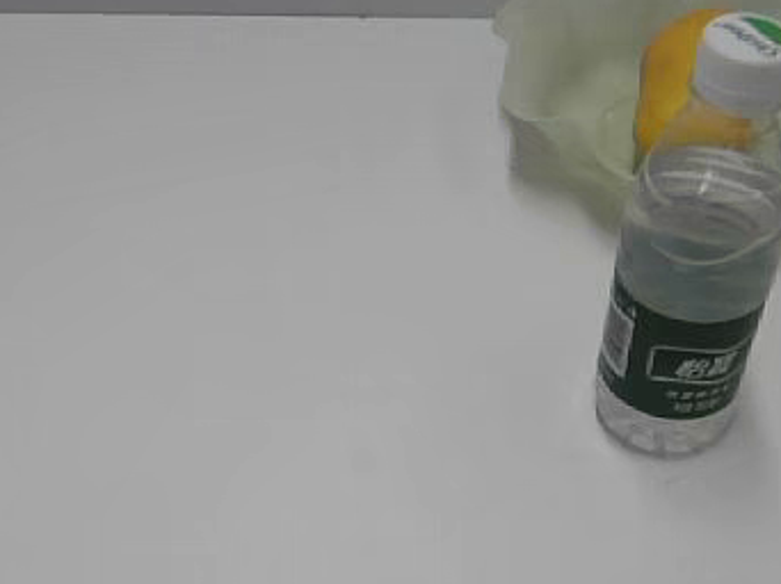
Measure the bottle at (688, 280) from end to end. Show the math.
Physical size ≈ 16.7 cm
Endpoints: (645, 449), (758, 16)
Apparent size = √((758 - 645)² + (449 - 16)²) = 448 px
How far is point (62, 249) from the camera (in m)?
0.53
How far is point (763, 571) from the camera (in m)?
0.42
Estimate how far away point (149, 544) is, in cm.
41.8
